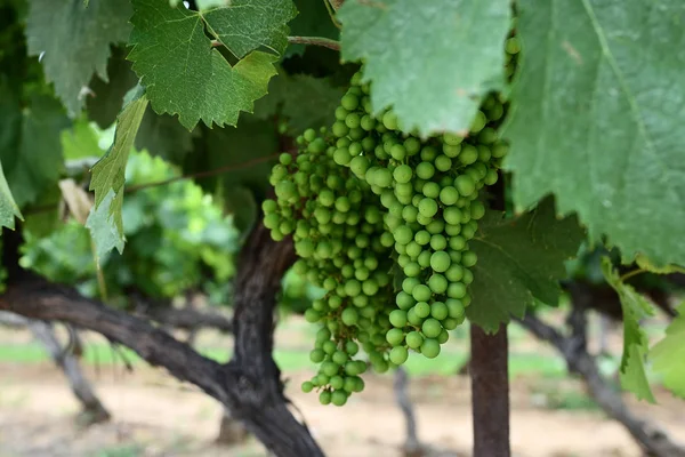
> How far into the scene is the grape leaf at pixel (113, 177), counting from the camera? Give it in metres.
I'd say 0.601 m.
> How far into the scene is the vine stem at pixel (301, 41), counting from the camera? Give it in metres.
I'd say 0.626 m.
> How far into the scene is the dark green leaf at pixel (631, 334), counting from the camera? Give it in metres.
I'd say 0.754 m.
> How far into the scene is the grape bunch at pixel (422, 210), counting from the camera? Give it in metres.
I'd say 0.567 m.
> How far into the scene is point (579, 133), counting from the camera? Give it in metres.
I'd say 0.482 m.
